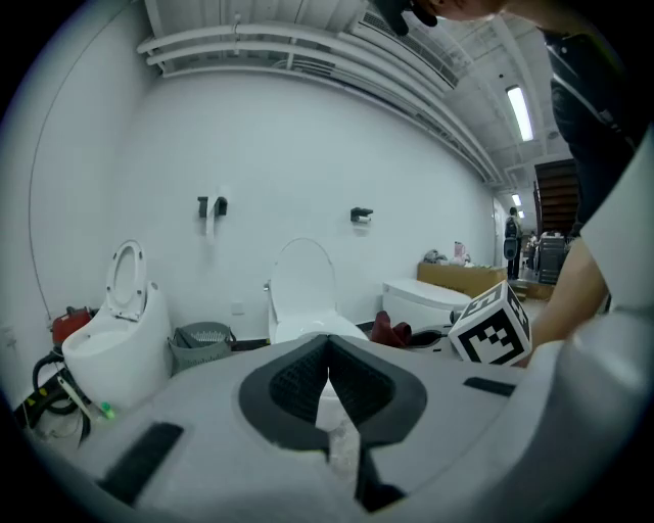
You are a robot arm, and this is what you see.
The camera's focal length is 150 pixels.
Between the cloth @ (388, 330) and the toilet @ (304, 307), the more distant from the lens is the toilet.
Along the optical axis, the spot at pixel (401, 226) is offset behind the spot at pixel (216, 156) by 62.3 cm.
Measured from the camera, the spot at pixel (243, 306) is 103.5 cm away.
The camera is separated from the spot at pixel (432, 255) by 159.0 cm.
